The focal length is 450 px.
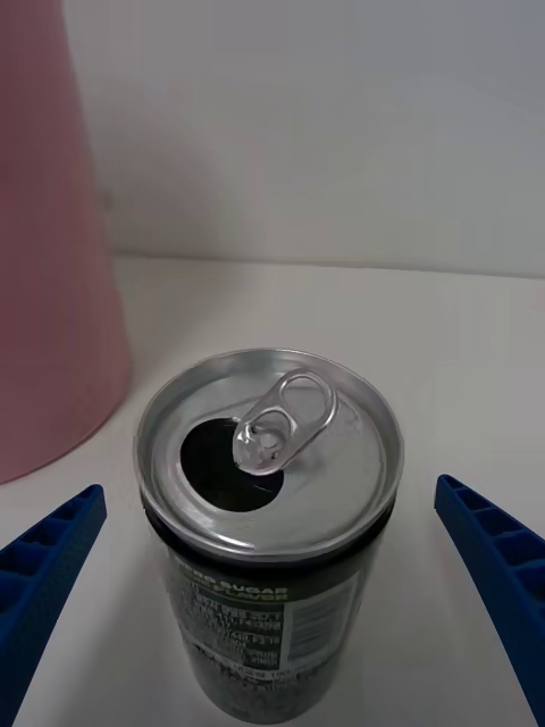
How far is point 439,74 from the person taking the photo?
0.901 feet

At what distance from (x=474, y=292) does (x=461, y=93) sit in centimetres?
13.3

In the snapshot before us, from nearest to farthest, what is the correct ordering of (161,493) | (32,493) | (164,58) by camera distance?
(161,493) < (32,493) < (164,58)

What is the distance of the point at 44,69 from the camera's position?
14.9 centimetres

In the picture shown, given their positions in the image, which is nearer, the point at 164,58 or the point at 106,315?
the point at 106,315

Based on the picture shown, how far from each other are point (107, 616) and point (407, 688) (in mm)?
103

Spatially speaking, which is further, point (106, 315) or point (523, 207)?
point (523, 207)

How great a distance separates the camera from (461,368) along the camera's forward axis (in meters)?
0.263

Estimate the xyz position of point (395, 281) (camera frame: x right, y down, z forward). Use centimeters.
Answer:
(9.8, -6.6, 34.3)

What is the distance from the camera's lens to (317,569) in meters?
0.073

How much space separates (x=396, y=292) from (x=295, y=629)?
0.282m

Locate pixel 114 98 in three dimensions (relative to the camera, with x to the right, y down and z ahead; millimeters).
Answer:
(-104, -182, 298)

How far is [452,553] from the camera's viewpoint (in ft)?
0.571

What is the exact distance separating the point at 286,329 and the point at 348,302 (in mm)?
57

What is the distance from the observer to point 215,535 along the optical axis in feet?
0.236

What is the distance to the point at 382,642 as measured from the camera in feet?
0.490

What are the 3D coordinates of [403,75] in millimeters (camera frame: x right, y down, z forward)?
(85, -183, 277)

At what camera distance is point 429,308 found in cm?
31.5

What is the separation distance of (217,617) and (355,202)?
1.009ft

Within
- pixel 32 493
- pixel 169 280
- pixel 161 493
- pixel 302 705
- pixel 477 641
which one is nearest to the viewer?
pixel 161 493

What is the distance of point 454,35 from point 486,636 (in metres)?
0.312

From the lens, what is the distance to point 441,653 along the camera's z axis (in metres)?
0.147

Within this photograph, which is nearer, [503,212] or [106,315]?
[106,315]
